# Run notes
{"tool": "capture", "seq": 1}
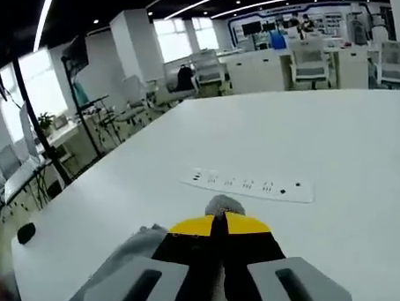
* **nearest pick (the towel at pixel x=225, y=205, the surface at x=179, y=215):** the towel at pixel x=225, y=205
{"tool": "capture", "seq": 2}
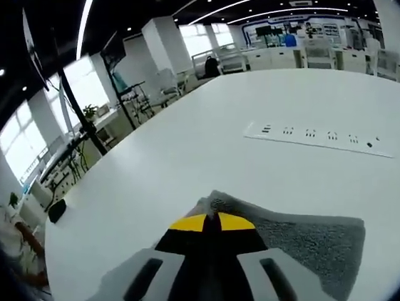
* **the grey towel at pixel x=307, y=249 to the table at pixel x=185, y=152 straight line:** 26.2 cm
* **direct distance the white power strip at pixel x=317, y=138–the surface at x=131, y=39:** 539.3 cm
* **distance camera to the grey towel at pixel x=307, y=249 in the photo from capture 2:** 7.9 cm
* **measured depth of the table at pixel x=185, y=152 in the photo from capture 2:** 30.2 cm
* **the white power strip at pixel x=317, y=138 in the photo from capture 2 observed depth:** 19.2 cm
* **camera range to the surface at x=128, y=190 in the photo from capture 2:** 26.7 cm
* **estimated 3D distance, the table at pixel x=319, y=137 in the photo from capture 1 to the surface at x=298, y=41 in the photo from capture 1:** 231.4 cm
